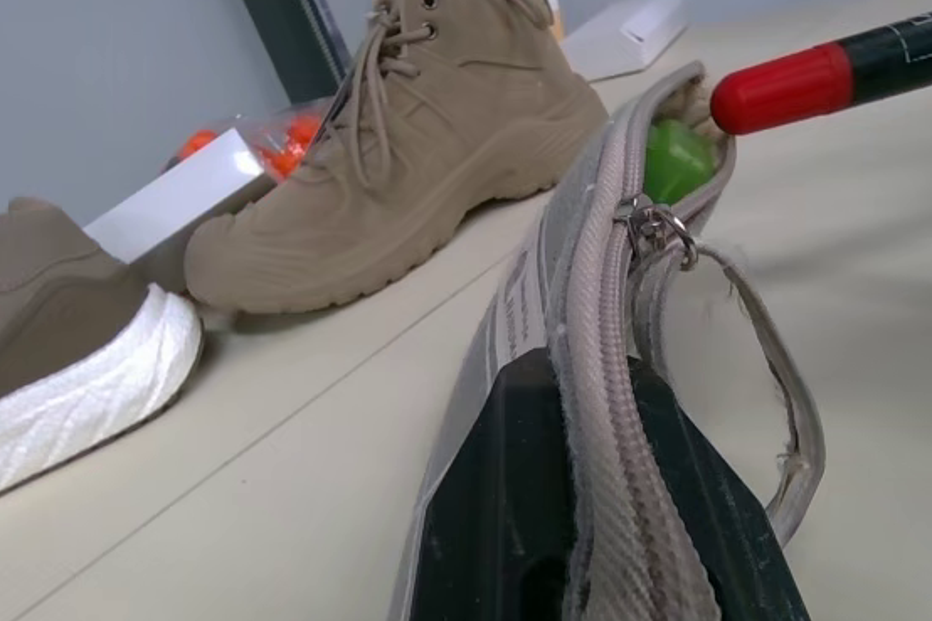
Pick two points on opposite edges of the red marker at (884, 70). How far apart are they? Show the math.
Real size ≈ 1.7 cm
Opposite edges: (873, 31), (892, 95)
Apparent size = √((892 - 873)² + (95 - 31)²) = 67 px
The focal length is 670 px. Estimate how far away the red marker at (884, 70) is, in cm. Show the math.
Depth = focal length · real size / apparent size = 670 · 1.7 / 67 = 17.0 cm
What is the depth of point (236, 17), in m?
0.836
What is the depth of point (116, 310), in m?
0.309
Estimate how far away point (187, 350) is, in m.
0.320
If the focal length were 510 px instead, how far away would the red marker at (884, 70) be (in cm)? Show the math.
Depth = focal length · real size / apparent size = 510 · 1.7 / 67 = 12.9 cm
